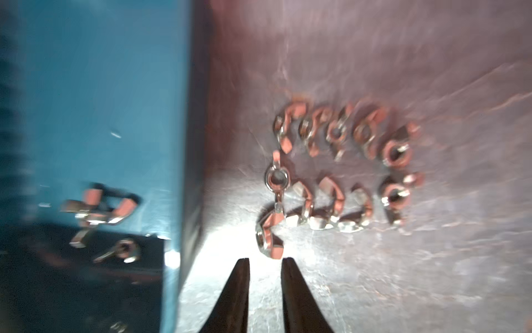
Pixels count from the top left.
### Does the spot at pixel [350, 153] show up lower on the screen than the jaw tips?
No.

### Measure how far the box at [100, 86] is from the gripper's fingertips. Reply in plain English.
The box at [100, 86] is located 6.6 inches from the end effector's fingertips.

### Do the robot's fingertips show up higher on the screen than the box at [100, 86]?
No.

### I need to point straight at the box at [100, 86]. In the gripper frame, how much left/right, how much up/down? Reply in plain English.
The sideways and vertical offset from the gripper's axis to the box at [100, 86] is 4.9 inches left and 2.9 inches up.

